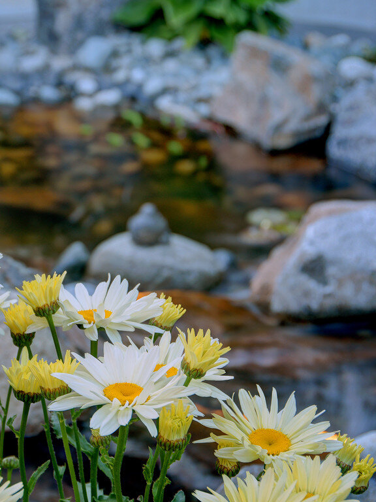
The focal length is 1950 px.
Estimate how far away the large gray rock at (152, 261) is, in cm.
385.1
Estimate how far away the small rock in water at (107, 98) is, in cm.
700.2
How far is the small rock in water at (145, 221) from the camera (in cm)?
385.6
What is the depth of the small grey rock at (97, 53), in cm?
744.7
